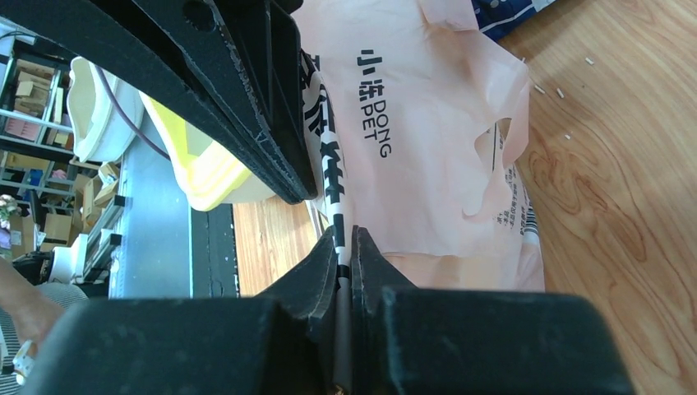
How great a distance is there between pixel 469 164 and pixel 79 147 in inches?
43.96

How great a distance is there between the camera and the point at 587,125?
204 mm

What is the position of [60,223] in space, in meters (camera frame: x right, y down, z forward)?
(-2.766, 0.270, 3.392)

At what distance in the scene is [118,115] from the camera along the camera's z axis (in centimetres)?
85.8

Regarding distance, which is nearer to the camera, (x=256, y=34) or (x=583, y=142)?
(x=256, y=34)

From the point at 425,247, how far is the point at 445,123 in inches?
2.38

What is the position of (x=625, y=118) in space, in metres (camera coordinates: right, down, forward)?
(0.154, -0.043, 0.191)

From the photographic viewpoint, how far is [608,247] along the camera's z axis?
0.185 m

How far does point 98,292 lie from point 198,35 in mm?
994

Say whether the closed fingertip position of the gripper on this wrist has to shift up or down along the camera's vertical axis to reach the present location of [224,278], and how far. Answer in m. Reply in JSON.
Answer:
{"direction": "down", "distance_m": 0.092}

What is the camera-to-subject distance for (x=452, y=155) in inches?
6.46

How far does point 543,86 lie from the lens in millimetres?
226

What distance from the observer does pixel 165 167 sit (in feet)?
2.417

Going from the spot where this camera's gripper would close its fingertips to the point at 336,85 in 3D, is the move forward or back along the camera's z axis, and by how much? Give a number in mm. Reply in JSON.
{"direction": "forward", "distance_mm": 19}

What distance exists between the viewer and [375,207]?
0.156 meters

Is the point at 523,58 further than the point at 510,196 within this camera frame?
Yes

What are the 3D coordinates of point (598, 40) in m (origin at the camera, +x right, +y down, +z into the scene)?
(0.152, -0.093, 0.209)

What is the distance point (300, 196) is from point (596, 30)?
0.678ft

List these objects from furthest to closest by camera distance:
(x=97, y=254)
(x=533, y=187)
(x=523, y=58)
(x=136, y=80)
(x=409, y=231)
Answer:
(x=97, y=254)
(x=523, y=58)
(x=533, y=187)
(x=409, y=231)
(x=136, y=80)

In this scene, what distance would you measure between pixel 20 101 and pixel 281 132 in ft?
14.413

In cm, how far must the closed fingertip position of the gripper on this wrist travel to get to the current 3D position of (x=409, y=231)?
3.5

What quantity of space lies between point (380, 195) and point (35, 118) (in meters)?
4.383

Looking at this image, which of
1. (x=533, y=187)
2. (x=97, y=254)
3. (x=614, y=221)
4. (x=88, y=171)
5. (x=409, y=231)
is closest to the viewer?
(x=409, y=231)

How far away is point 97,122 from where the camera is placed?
2.824ft

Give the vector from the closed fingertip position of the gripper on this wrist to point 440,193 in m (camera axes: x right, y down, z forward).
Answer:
(0.049, -0.019, 0.010)

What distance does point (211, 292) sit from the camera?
0.480m
